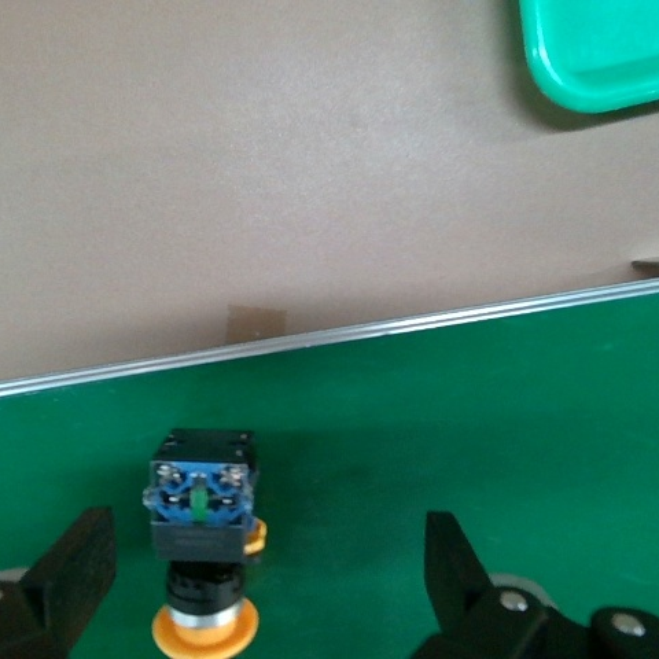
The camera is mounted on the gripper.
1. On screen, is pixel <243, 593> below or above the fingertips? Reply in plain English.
In the image, pixel <243, 593> is below the fingertips.
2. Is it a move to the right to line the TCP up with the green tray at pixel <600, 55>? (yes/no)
Yes.
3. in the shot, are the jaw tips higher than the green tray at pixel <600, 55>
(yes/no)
No.
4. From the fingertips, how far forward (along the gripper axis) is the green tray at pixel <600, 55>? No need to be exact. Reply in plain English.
Looking down the gripper's axis, the fingertips are behind the green tray at pixel <600, 55> by 4 in.
